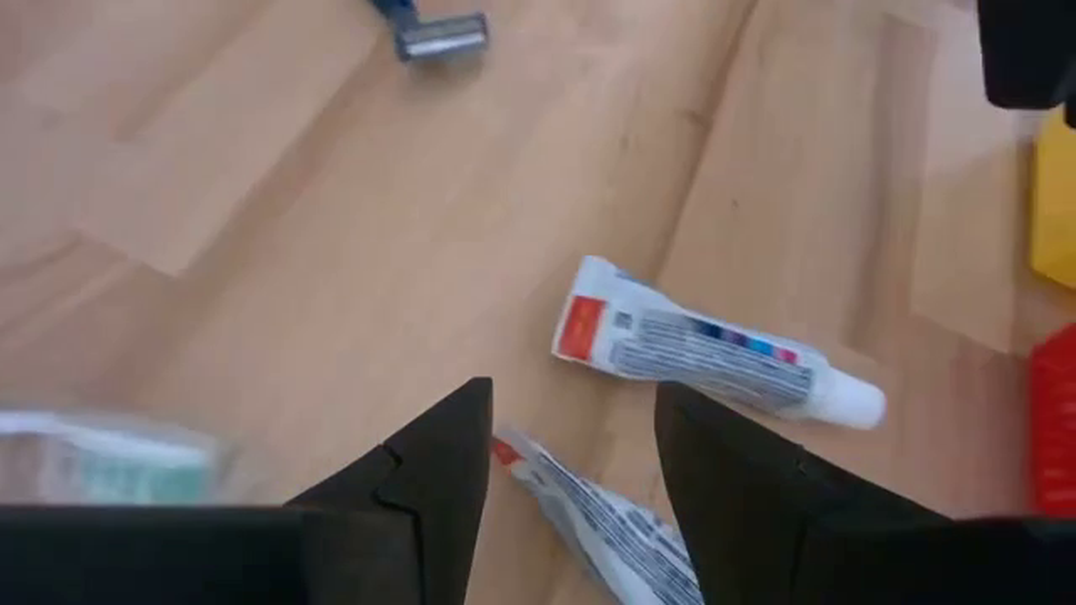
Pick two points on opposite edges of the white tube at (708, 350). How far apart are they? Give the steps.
Physical span ≈ 10.1 cm
Endpoints: (565, 303), (884, 409)
Span in pixels = √((884 − 565)² + (409 − 303)²) = 336 px
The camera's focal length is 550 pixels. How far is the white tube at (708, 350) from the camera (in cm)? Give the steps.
Distance = focal length × physical span / span in pixels = 550 × 10.1 / 336 = 16.5 cm
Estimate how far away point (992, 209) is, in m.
0.23
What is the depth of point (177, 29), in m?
0.20
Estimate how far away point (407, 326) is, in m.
0.17
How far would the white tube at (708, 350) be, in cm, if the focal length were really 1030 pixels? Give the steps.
Distance = focal length × physical span / span in pixels = 1030 × 10.1 / 336 = 31.0 cm
